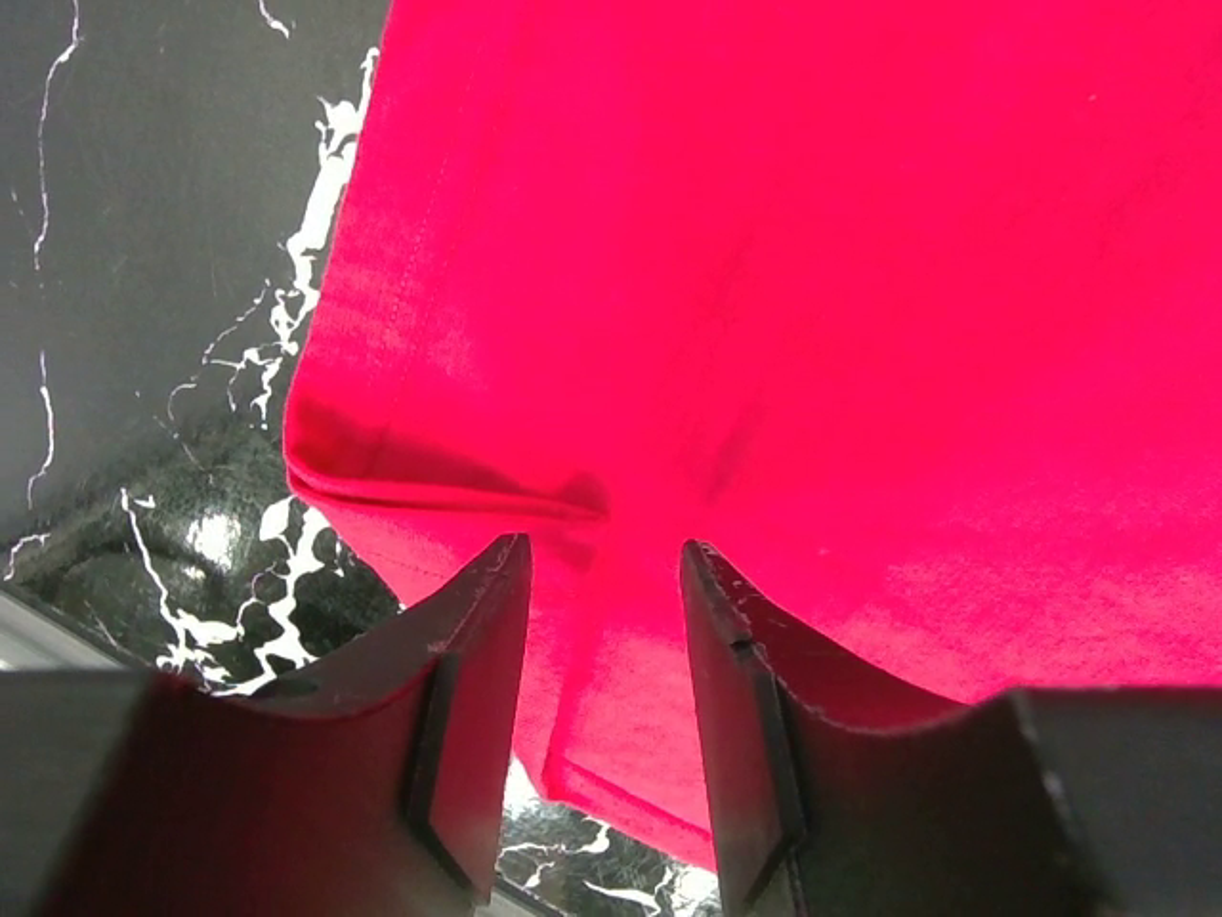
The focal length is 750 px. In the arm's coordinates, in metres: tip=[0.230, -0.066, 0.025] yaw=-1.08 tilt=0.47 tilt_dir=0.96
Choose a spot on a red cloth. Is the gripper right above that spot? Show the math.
Red cloth: pixel (833, 291)
Where the gripper would land: (622, 521)
Offset right in the picture ≈ 0.038 m
Offset up in the picture ≈ 0.054 m
Picture right, in the arm's axes = (cos(yaw), sin(yaw)) = (cos(-1.08), sin(-1.08)) = (0.471, -0.882)
Picture up, in the arm's axes = (-sin(yaw), cos(yaw)) = (0.882, 0.471)
Move = offset right × picture right + offset up × picture up = 0.038 × (0.471, -0.882) + 0.054 × (0.882, 0.471) = (0.066, -0.008) m
Target = tip + move = (0.230, -0.066) + (0.066, -0.008) = (0.296, -0.074) m
Distance to move = √(0.066² + (-0.008)²) = 0.066 m
Lined up (within 0.02 m)? 0.066 ≥ 0.02, so no
